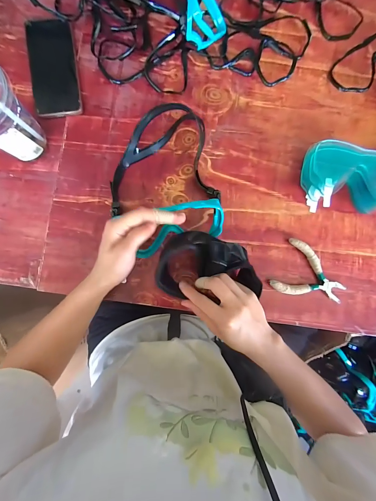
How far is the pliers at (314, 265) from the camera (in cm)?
41.4
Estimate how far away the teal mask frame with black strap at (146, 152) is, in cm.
37.4
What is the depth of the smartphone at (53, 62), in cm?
39.3
